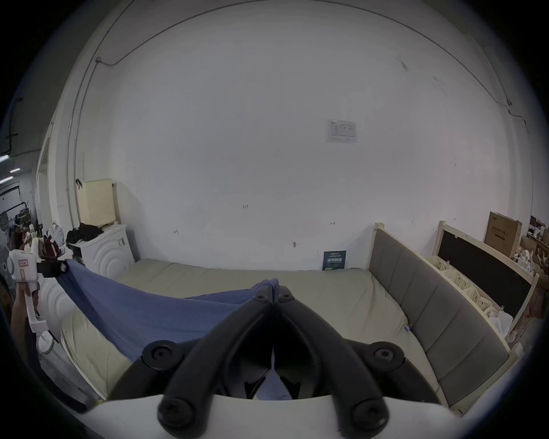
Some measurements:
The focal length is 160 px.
Find which of the point at (394, 271) and the point at (330, 184) lies farther from the camera.
A) the point at (330, 184) B) the point at (394, 271)

A) the point at (330, 184)

Report the depth value at the point at (324, 251).
A) 2450 mm B) 1168 mm

B) 1168 mm

Less than 600 mm between the lens and the point at (355, 142)?
A) No B) Yes

A) No

Along the viewing direction, how far away is the point at (319, 174)?
A) 609 mm B) 1033 mm

B) 1033 mm

